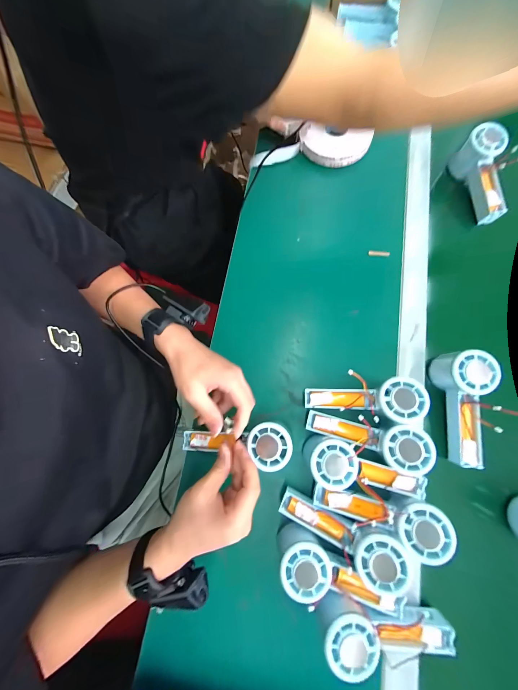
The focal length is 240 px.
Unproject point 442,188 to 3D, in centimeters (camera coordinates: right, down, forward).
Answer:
(36.8, -31.5, 48.4)

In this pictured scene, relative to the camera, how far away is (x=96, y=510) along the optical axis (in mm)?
280

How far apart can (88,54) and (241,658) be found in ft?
2.466

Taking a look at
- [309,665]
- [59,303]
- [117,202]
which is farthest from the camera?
[117,202]

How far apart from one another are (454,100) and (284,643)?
68.6 centimetres

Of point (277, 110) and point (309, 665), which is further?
point (309, 665)

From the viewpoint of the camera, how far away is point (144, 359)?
38.0 cm

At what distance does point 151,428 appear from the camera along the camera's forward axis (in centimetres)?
37.7

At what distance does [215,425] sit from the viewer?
28.7cm

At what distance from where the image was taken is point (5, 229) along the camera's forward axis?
0.176 metres

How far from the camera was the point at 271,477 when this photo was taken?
35.3cm

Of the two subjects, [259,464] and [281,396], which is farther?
[281,396]

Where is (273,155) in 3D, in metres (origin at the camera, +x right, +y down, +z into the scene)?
(0.028, -0.366, 0.467)

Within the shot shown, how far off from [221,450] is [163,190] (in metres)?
0.482

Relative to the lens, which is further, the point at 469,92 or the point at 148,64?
the point at 148,64

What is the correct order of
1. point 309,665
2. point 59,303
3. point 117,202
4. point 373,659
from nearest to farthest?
point 59,303 < point 373,659 < point 309,665 < point 117,202

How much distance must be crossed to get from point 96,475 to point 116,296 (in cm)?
22.2

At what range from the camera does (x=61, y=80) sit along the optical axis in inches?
11.77

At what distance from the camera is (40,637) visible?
10.01 inches

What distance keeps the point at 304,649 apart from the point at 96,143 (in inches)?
31.30

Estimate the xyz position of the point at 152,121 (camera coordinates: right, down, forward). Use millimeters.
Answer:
(-151, -317, 343)

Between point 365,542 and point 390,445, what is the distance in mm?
112

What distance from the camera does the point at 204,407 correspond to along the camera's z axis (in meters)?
0.289
